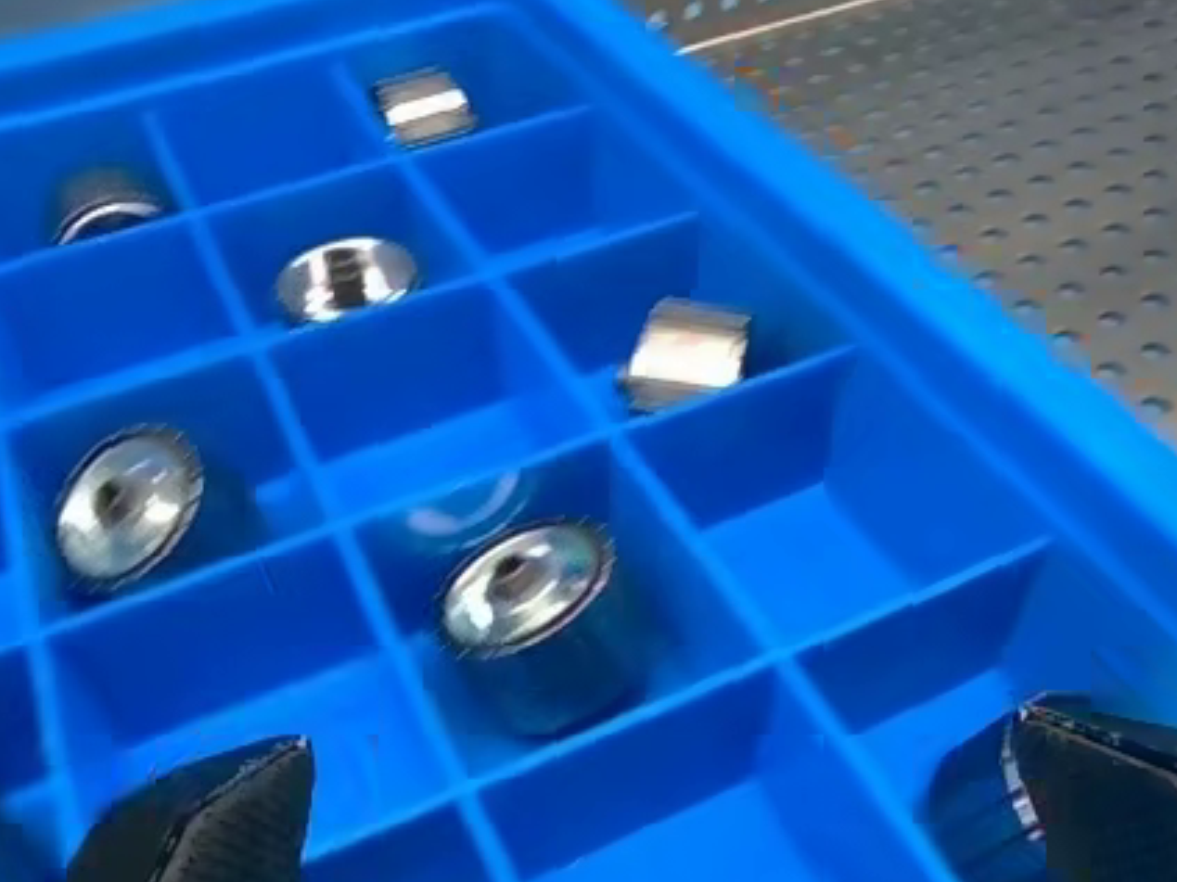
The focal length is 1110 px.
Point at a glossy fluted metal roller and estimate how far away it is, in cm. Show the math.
Pixel: (541, 627)
Endpoints: (457, 661), (626, 597)
Apparent span = √((626 − 457)² + (661 − 597)²) = 181 px
Physical span ≈ 3.0 cm
Distance = focal length × physical span / apparent span = 1110 × 3.0 / 181 = 18.4 cm
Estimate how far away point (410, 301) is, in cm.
22.5
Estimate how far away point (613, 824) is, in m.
0.18
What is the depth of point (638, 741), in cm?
16.4
